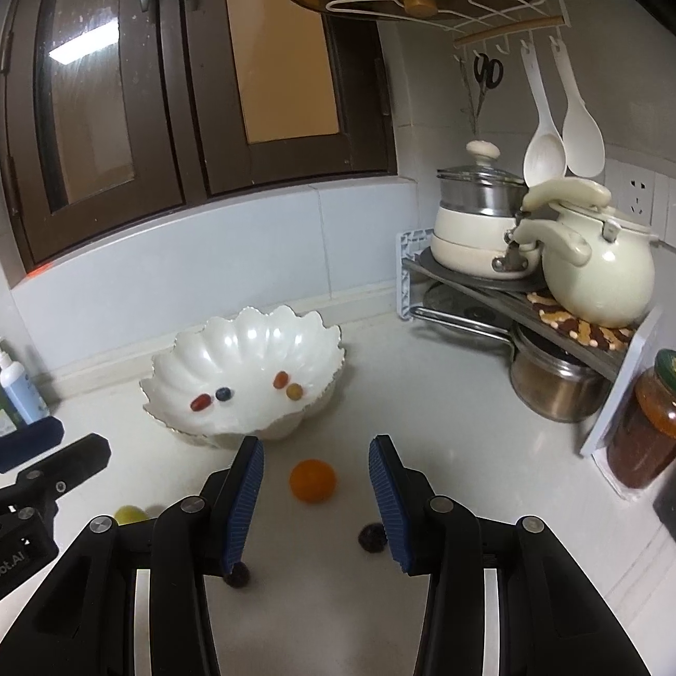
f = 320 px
- I want a half-size crop that excludes the part of the cream pot at (x=578, y=259). Which half do I discard, left or right?
- right
- From the point of view of a person staring straight into this camera, is the cream pot at (x=578, y=259) toward their right or left?
- left
